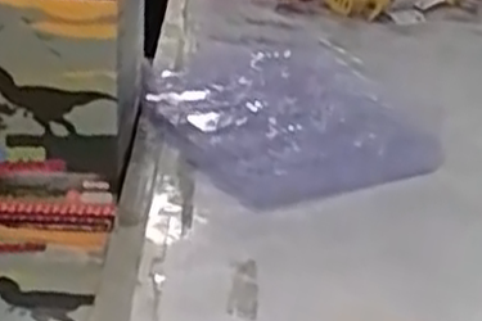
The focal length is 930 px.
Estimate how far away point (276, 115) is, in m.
0.855
